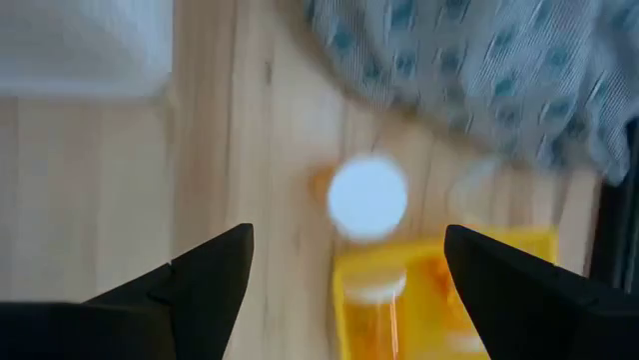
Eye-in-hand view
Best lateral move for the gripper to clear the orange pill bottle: left.
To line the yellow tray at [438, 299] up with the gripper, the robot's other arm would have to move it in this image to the left.
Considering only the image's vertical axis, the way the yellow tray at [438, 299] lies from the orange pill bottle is down.
